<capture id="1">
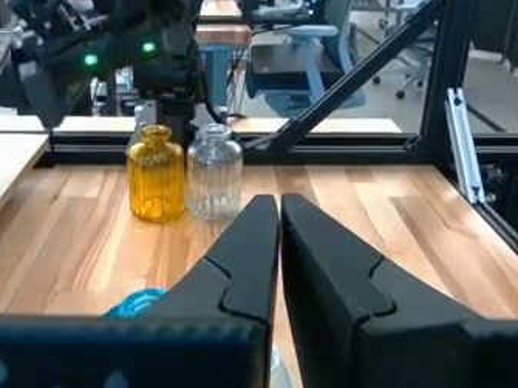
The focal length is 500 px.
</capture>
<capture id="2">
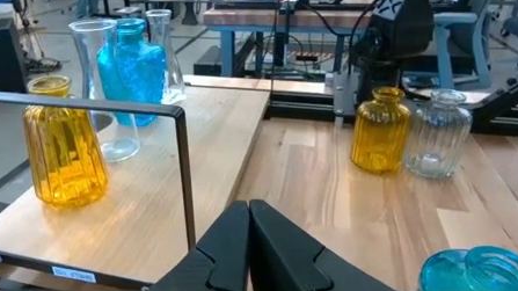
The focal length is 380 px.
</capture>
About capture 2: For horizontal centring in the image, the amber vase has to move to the left.
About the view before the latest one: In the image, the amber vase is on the left.
